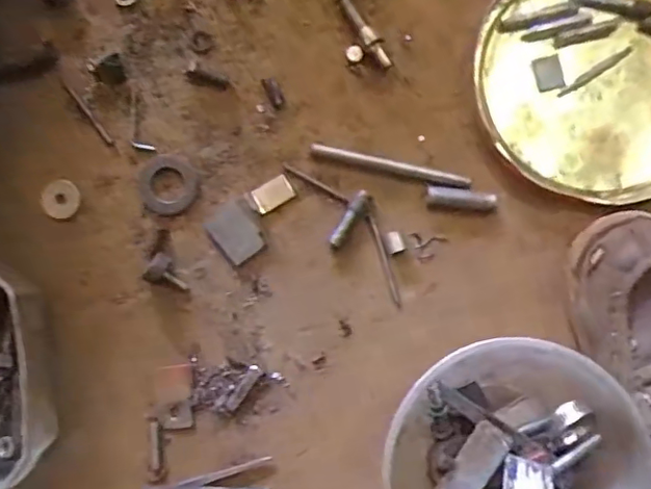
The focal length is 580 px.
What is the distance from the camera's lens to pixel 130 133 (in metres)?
0.445

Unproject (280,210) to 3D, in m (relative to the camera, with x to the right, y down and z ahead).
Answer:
(-0.035, -0.026, 0.447)

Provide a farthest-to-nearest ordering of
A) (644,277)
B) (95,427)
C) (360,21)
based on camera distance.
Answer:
(95,427), (360,21), (644,277)

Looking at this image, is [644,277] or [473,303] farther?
[473,303]

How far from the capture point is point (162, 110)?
44.3 cm

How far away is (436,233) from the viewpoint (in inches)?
17.51

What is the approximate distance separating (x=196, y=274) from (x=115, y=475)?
232 mm

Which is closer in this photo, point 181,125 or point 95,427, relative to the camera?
point 181,125

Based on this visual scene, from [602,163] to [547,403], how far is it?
0.183m

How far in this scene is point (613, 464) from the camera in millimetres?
390

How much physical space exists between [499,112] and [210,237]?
0.785ft

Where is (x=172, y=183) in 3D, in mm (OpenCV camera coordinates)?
(-118, -47, 446)

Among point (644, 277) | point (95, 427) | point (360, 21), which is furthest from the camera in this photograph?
point (95, 427)

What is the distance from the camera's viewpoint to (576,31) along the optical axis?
434 mm

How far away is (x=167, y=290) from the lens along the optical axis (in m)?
0.442

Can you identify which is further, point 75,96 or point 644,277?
point 75,96

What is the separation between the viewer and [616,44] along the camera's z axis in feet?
1.427

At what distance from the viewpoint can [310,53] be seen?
446mm

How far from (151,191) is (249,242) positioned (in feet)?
0.278

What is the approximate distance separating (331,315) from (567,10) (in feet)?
0.948

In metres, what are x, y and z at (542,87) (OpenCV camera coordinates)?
(0.164, -0.118, 0.437)

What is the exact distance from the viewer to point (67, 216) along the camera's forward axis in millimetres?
446

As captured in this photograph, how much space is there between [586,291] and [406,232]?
0.132m
